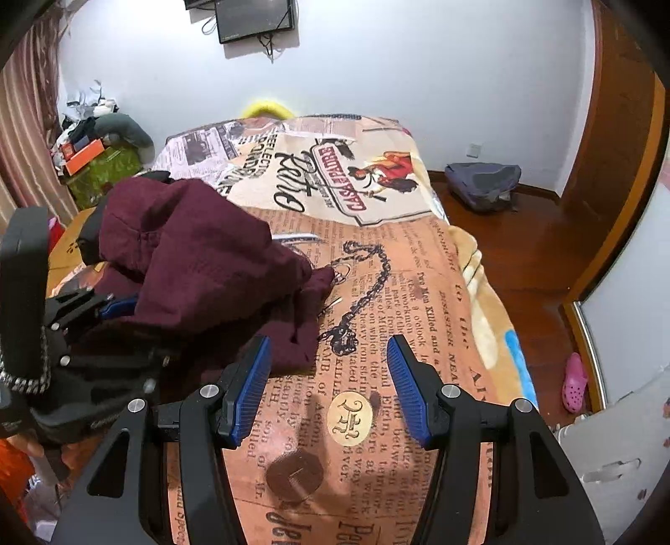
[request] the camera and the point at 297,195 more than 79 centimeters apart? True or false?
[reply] False.
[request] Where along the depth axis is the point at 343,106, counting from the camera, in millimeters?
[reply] That's 1197 millimeters.
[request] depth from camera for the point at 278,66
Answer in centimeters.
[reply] I'd estimate 101.4 centimeters.
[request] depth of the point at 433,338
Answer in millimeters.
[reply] Maybe 211 millimeters.
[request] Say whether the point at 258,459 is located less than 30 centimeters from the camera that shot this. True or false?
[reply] True.
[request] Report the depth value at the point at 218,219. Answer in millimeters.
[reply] The camera is 147 millimeters from the point at 218,219.
